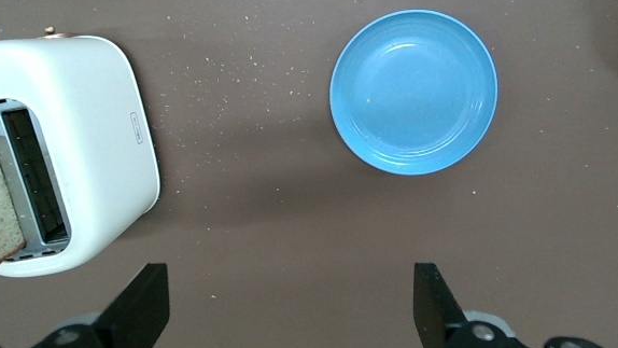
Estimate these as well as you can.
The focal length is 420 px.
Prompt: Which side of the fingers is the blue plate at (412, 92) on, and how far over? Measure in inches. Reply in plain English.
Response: 4.9 in right or so.

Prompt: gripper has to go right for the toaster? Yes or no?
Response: no

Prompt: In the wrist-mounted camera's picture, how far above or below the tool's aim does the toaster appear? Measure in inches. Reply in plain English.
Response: Offset is 0.3 in up.

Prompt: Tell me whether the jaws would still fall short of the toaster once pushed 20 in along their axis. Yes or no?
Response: no

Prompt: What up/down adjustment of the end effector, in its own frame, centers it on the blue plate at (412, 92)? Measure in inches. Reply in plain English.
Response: It's 2.3 in up.

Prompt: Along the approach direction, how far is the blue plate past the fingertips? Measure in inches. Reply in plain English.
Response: 13.9 in ahead.

